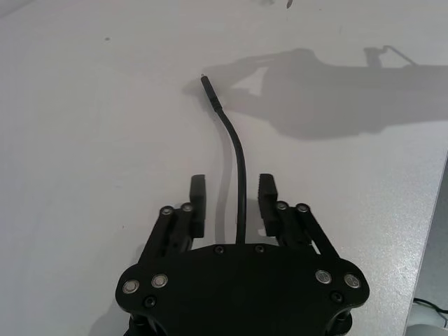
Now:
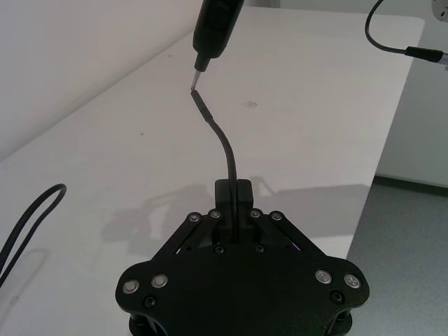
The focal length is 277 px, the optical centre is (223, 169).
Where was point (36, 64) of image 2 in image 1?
out of view
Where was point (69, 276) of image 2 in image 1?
out of view
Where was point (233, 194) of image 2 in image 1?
moved
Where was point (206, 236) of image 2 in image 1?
on the gripper
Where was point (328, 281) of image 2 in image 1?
on the gripper
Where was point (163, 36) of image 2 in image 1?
out of view
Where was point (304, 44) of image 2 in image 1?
out of view
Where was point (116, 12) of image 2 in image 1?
out of view
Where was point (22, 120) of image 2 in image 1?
out of view
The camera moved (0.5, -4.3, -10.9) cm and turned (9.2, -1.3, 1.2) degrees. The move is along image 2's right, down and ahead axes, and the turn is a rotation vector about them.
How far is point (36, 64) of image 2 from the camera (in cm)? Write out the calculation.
Match in image 1: out of view, so can't triangulate
Estimated depth ≈ 49.9 cm
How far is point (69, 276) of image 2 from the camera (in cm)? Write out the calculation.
Match in image 1: out of view, so can't triangulate
Estimated depth ≈ 30.0 cm
